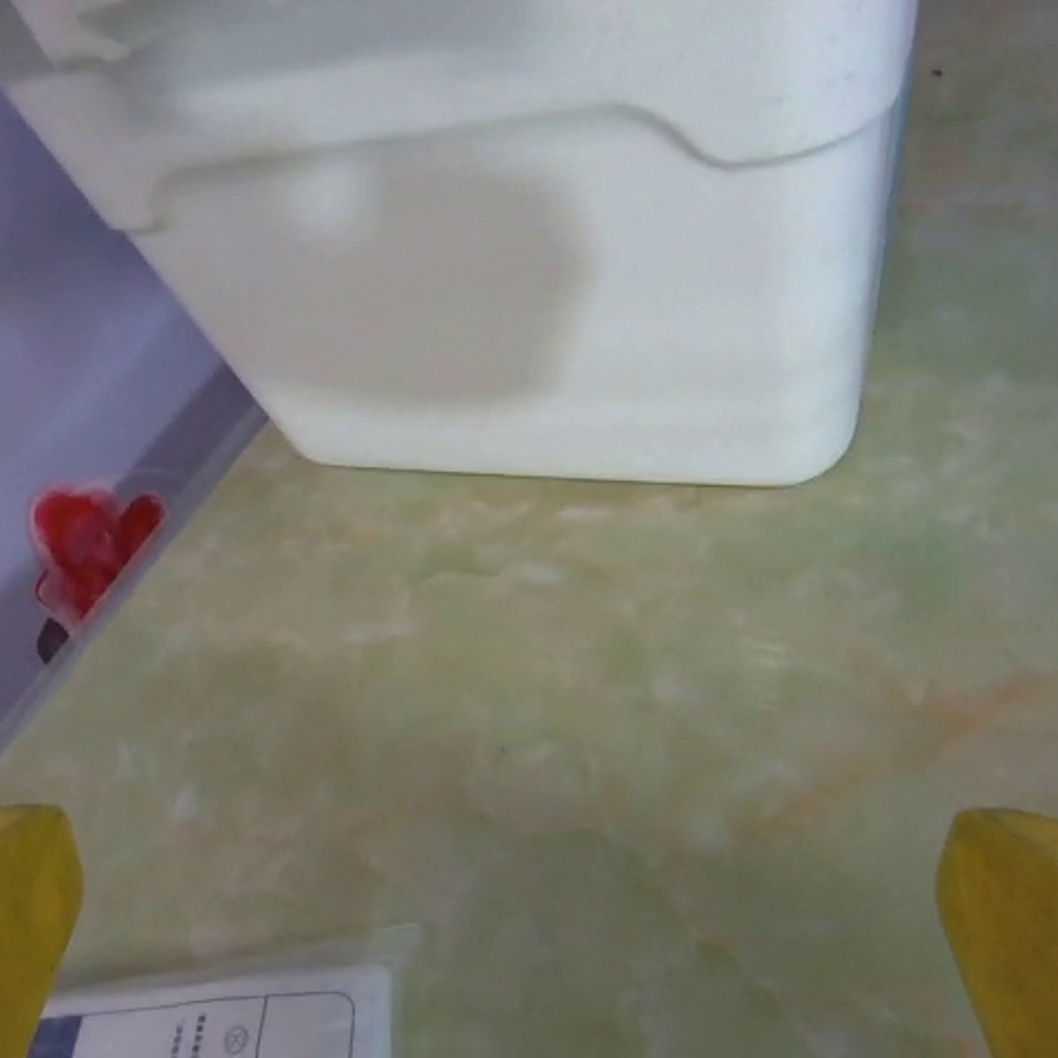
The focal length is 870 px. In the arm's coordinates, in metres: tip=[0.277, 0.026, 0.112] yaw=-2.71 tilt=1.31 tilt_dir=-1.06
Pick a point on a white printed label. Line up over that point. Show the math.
White printed label: at (232, 1021)
Spot straight below the gripper: (639, 1047)
Error right in the picture: about -0.081 m
Error up in the picture: about 0.005 m
Picture right, in the arm's axes = (cos(yaw), sin(yaw)) = (cos(-2.71), sin(-2.71)) = (-0.908, -0.418)
Picture up, in the arm's axes = (-sin(yaw), cos(yaw)) = (0.418, -0.908)
Move = error right * picture right + error up * picture up = -0.081 * (-0.908, -0.418) + 0.005 * (0.418, -0.908) = (0.076, 0.029) m
Target = tip + move = (0.277, 0.026) + (0.076, 0.029) = (0.353, 0.055) m
Length of the move = sqrt(0.076^2 + 0.029^2) = 0.081 m
Lined up already (within 0.02 m)? 0.081 >= 0.02, so no
